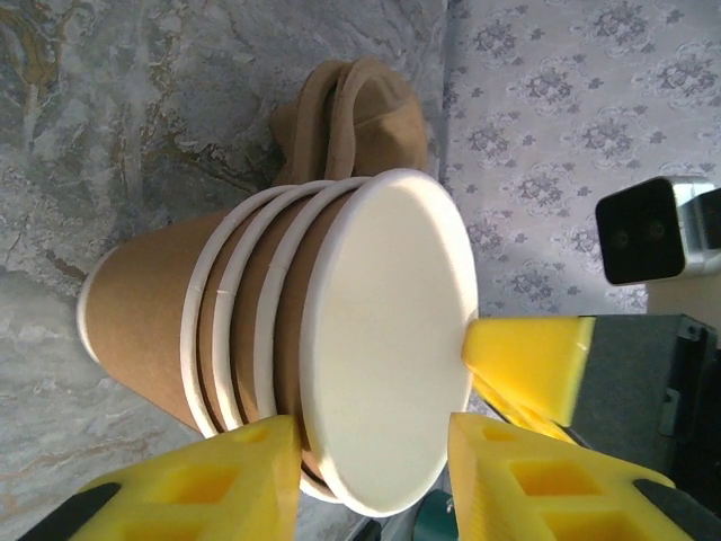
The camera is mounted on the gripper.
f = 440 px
Seen from the camera, of the spot at (3,356) and the spot at (391,103) the further one is the spot at (391,103).
Measured in 3D, the distance from the spot at (3,356) to the spot at (499,519) is 169mm.
Along the depth axis, the spot at (678,460) lies beyond the spot at (499,519) by 86mm.
When the spot at (459,324) and the spot at (554,301) are compared by camera distance, the farther is the spot at (554,301).
The distance between the lens and the spot at (504,451) is 71mm.
From the spot at (678,460) to the spot at (391,103) it is 207mm.
